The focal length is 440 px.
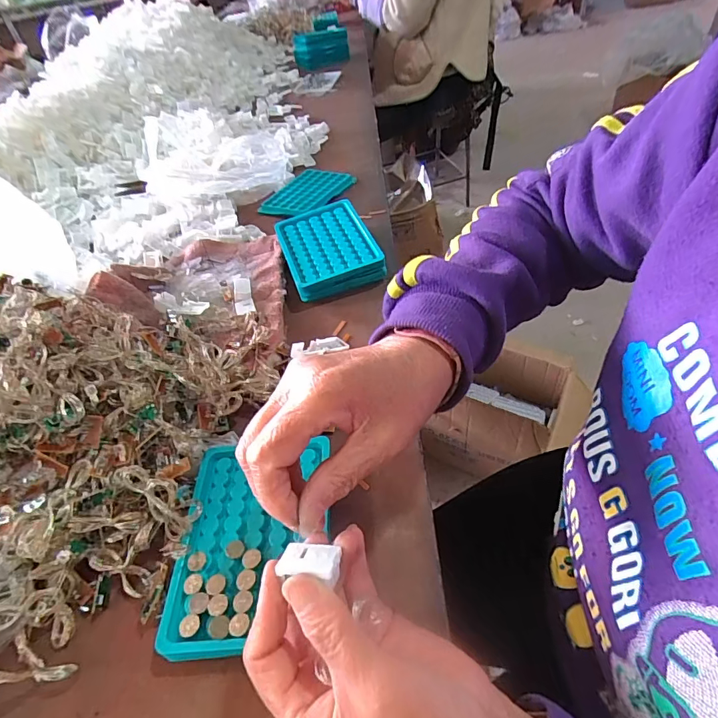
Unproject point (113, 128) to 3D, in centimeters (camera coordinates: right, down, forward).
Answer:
(-43.8, -41.1, 78.1)

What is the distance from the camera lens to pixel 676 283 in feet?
0.712

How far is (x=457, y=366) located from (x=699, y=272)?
11.9 cm

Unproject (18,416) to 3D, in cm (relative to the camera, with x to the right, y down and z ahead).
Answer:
(-21.9, 3.7, 28.1)

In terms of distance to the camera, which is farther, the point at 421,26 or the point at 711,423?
the point at 421,26

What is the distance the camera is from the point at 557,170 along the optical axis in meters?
0.309

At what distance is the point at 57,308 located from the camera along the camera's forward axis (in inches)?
12.27

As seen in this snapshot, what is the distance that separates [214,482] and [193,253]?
0.327 metres

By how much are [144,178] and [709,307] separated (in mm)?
609

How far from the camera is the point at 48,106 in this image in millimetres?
775

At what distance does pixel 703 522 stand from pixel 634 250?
173 mm

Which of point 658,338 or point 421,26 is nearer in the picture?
point 658,338

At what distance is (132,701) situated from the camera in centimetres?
24.3

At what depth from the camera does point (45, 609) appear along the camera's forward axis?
0.266 meters

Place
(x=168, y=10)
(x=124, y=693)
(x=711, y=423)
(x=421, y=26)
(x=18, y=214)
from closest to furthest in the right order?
1. (x=711, y=423)
2. (x=124, y=693)
3. (x=18, y=214)
4. (x=168, y=10)
5. (x=421, y=26)

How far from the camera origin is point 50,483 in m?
0.300

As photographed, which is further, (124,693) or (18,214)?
(18,214)

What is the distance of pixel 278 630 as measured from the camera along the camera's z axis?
19.6 cm

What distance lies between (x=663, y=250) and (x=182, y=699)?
350mm

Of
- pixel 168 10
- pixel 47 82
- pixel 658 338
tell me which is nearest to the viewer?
pixel 658 338

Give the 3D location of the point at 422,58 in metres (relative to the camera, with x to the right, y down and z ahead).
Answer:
(0.212, -1.002, 1.460)

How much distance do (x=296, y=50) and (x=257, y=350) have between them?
1120mm

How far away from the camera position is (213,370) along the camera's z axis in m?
0.350
